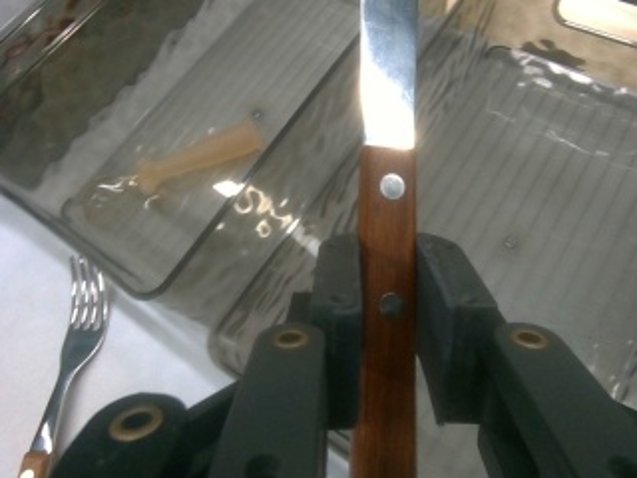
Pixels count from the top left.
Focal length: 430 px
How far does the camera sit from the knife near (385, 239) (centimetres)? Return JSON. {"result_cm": 8.4}
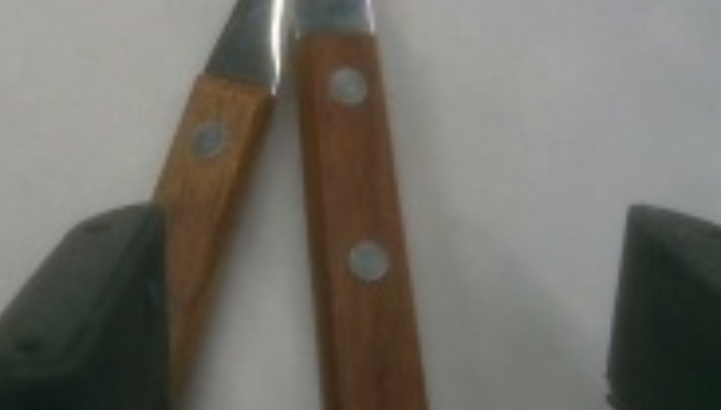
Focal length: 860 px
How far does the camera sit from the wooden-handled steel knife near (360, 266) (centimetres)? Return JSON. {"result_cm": 12.5}
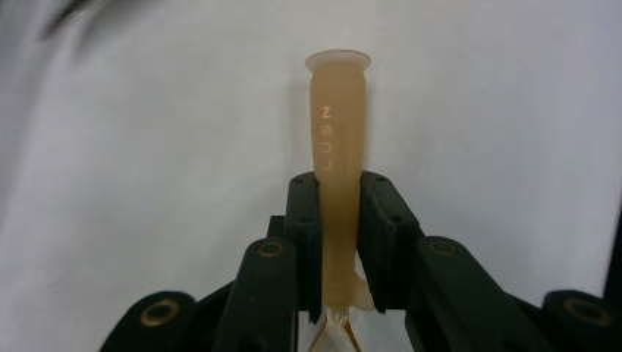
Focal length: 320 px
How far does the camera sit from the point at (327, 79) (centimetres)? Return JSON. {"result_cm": 9.7}
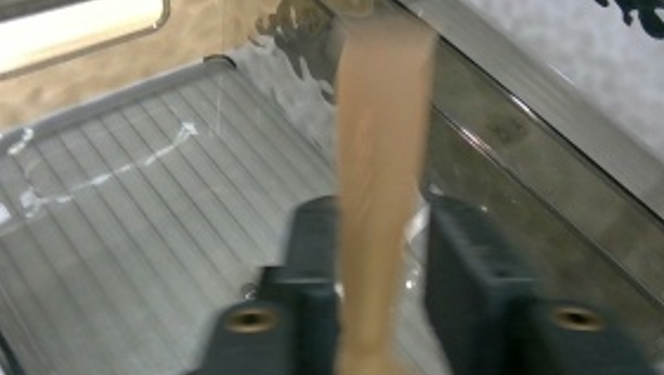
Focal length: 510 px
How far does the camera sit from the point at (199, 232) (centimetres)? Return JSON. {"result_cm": 22.4}
